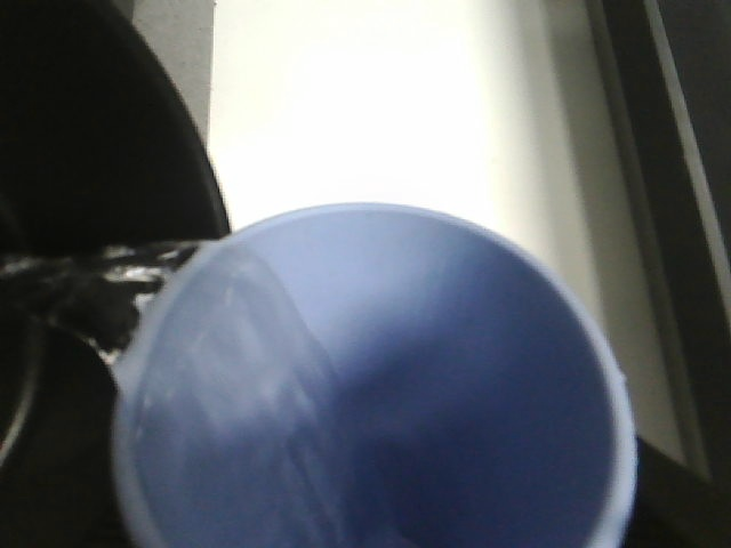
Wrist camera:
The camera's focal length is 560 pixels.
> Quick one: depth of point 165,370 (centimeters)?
8.8
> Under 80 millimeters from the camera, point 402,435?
no
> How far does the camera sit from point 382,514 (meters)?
0.148
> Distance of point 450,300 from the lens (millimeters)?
125
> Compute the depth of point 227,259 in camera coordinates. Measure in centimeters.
10.3
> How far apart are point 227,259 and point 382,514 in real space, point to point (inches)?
3.4
